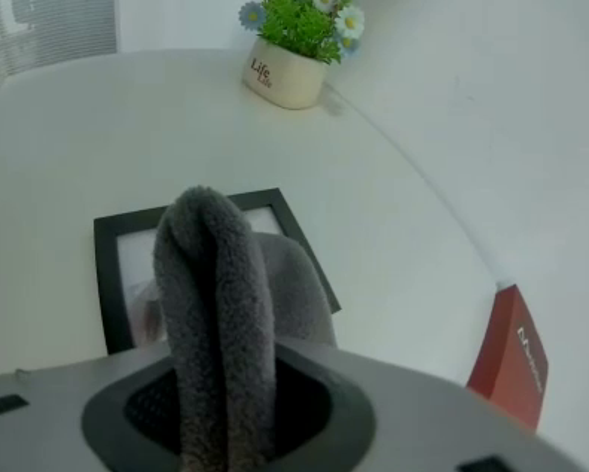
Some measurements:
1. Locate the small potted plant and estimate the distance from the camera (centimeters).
x=301, y=39, 24.7 cm
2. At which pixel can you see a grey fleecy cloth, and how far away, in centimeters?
x=211, y=320, 6.5 cm
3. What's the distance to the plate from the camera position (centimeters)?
no plate visible
